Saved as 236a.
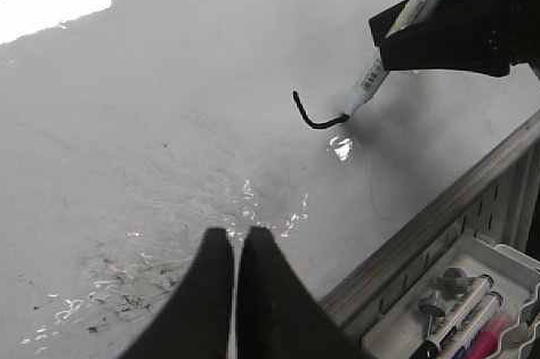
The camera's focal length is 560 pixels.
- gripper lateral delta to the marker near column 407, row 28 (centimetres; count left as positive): -10.7
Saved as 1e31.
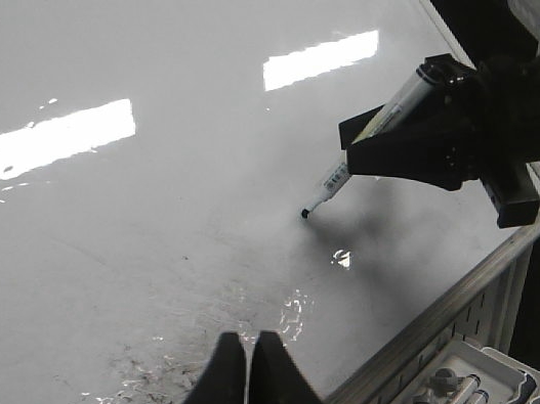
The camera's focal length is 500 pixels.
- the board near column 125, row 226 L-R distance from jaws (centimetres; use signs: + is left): +7.0
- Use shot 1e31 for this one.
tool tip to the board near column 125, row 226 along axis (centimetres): 18.6
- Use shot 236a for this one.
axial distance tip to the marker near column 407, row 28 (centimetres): 23.6
